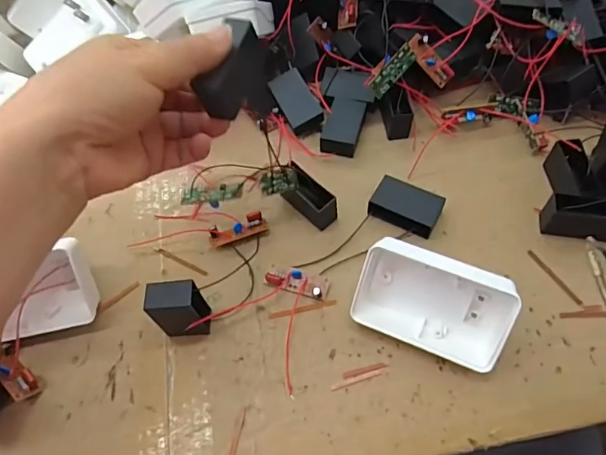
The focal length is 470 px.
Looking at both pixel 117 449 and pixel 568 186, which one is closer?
pixel 117 449

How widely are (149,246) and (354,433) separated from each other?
0.194 m

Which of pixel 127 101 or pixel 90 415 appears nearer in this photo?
pixel 127 101

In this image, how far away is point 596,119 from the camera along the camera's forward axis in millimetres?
390

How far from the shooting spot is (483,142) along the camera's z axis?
383 millimetres

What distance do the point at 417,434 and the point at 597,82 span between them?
0.976 ft

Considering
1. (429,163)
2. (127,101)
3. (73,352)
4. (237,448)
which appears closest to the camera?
(127,101)

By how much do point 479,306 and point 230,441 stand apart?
174 millimetres

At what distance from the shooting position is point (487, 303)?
29.3 cm

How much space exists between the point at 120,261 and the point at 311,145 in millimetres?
177

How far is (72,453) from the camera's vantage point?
27.9 cm

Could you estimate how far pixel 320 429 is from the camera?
279mm

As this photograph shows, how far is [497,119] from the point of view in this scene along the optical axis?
1.290 feet

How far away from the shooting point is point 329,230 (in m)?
0.351

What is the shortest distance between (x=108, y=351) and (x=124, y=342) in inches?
0.46

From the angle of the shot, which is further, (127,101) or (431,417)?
(431,417)

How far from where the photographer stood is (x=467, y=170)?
37.2cm

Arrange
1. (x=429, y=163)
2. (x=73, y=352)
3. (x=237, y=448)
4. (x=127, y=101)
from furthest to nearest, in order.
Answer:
(x=429, y=163), (x=73, y=352), (x=237, y=448), (x=127, y=101)

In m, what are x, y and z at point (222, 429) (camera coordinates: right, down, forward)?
(-0.048, 0.121, 0.281)

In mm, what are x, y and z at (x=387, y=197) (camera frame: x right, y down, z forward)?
(62, -22, 341)

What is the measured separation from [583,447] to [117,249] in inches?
17.29

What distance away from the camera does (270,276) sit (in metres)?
0.323

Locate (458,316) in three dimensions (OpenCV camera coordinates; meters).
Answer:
(0.099, 0.056, 0.297)
